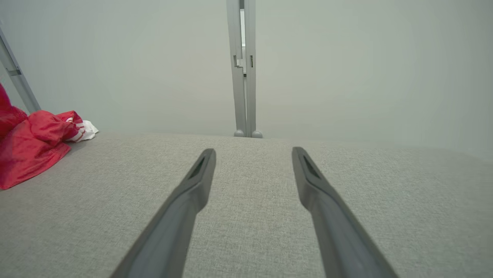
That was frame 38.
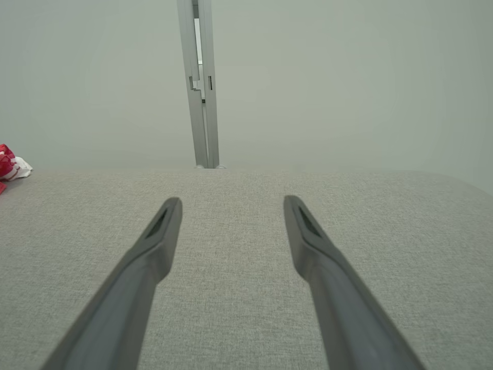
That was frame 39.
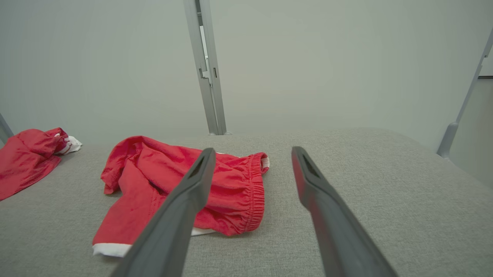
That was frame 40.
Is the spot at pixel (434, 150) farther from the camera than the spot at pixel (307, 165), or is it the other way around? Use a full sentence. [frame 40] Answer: Of the spot at pixel (434, 150) and the spot at pixel (307, 165), the camera is farther from the spot at pixel (434, 150).
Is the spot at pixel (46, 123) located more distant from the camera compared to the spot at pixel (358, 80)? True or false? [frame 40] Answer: True.
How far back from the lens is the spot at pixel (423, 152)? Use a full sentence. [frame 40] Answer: The z-distance from the camera to the spot at pixel (423, 152) is 0.371 meters.
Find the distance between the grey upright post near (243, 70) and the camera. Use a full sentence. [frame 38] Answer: The range from the camera to the grey upright post near (243, 70) is 0.621 meters.
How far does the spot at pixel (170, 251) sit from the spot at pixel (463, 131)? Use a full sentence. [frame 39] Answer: Between the spot at pixel (463, 131) and the spot at pixel (170, 251), the distance is 0.894 meters.
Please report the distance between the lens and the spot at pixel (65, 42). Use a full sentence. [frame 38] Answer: The z-distance from the camera to the spot at pixel (65, 42) is 0.683 meters.
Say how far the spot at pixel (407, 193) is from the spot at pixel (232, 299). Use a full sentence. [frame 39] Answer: The 3D distance between the spot at pixel (407, 193) and the spot at pixel (232, 299) comes to 0.319 meters.
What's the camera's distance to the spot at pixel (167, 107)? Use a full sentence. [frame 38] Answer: The spot at pixel (167, 107) lies at roughly 0.739 meters from the camera.
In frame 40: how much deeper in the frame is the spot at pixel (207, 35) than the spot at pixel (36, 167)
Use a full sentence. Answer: Relative to the camera, the spot at pixel (207, 35) is deeper than the spot at pixel (36, 167) by 0.279 meters.
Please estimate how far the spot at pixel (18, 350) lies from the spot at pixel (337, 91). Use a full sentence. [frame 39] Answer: As the crow flies, the spot at pixel (18, 350) to the spot at pixel (337, 91) is 0.751 meters.
